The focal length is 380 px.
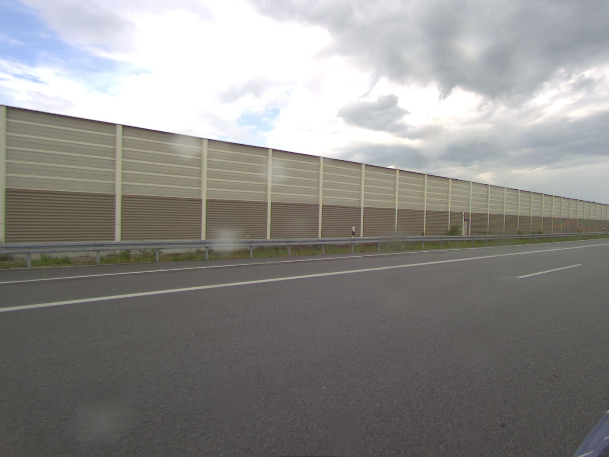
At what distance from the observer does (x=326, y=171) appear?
81.7 feet

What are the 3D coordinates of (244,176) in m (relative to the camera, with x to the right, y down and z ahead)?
(-3.34, -2.81, 21.13)

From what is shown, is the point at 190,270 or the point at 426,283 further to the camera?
the point at 190,270

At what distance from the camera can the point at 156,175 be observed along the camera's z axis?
59.7ft

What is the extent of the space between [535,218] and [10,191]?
5222 cm

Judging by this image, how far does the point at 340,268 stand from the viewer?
1221 centimetres

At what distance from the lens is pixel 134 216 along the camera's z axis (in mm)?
17508

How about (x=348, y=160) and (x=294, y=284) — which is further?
(x=348, y=160)

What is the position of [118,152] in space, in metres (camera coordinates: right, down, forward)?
(-8.25, -3.24, 16.99)

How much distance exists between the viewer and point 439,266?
13193mm

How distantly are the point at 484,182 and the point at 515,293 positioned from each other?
3429cm

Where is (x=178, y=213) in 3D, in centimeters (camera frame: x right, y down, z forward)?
(-617, -71, 1872)

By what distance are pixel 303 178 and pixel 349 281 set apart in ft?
48.5

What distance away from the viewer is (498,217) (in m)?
40.8

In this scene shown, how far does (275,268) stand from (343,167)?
15043mm

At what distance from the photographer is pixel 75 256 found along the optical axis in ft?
52.2

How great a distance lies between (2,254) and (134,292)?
1027 cm

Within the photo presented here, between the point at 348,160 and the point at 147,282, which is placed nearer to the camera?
the point at 147,282

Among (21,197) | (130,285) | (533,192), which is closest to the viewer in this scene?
(130,285)

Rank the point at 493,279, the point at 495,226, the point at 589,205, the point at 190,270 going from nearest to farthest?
the point at 493,279
the point at 190,270
the point at 495,226
the point at 589,205

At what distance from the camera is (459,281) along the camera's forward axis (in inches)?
375

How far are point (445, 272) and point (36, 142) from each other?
52.7 feet

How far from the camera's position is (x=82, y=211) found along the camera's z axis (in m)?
16.2
